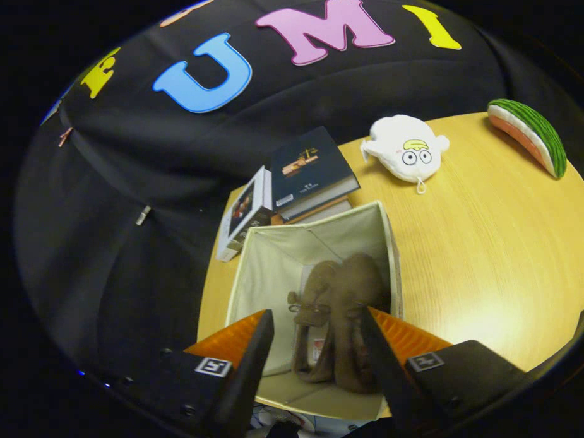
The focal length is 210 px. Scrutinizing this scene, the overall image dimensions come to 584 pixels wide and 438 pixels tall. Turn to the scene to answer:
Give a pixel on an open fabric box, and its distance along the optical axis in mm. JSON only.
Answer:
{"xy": [273, 272], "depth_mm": 321}

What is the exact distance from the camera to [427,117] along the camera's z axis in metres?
0.57

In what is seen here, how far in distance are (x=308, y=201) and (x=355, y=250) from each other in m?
0.13

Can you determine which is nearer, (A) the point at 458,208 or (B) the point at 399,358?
(B) the point at 399,358

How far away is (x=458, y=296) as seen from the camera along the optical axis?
217 millimetres

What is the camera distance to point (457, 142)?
386 mm

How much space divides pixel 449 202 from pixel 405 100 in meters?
0.51

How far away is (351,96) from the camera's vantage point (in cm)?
56.2

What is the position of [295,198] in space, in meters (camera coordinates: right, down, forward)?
(0.006, -0.043, 0.380)

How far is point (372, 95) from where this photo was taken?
54.6cm

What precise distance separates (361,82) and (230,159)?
0.58m

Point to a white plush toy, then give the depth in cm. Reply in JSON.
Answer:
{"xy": [406, 149], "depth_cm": 34.3}

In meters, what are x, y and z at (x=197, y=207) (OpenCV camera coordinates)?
(-0.466, -0.071, 0.950)

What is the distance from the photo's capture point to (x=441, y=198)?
0.34 metres

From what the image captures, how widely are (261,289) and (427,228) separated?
311 mm

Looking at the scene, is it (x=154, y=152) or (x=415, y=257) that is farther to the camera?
(x=154, y=152)

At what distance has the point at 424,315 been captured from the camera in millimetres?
234

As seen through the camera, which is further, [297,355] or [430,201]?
[430,201]

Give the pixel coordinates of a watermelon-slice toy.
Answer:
(532, 137)

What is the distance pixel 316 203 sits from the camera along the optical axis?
378mm
